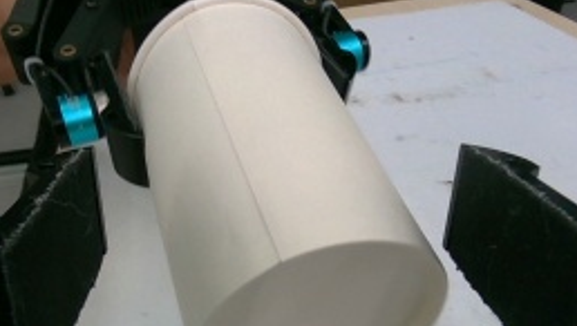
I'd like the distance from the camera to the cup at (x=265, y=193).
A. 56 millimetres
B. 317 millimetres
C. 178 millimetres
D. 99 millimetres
D. 99 millimetres
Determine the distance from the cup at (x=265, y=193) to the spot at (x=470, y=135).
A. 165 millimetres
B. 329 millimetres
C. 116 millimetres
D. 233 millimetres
B. 329 millimetres
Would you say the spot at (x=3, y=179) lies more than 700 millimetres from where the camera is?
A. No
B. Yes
B. Yes
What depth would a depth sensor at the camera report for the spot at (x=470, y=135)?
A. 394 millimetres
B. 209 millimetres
A. 394 millimetres
